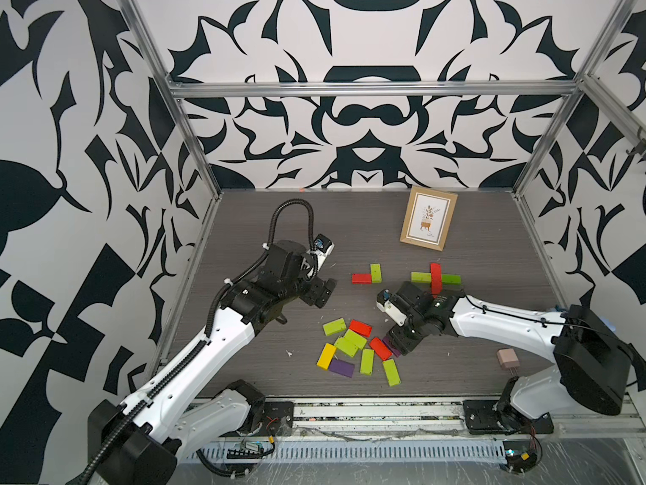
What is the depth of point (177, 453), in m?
0.45
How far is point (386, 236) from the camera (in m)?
1.10
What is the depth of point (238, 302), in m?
0.53
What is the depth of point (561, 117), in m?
1.01
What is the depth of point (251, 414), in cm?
65.3
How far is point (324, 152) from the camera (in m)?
1.14
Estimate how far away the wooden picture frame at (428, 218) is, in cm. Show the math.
Physical size: about 18.8 cm
Edge pixels: (422, 246), (434, 190)
Size in pixels = sqrt((434 - 422)^2 + (246 - 190)^2) = 57 px
Focal length: about 320 px
Distance from the camera = focal length * physical size / size in pixels = 320 * 18.8 / 57 = 105.5 cm
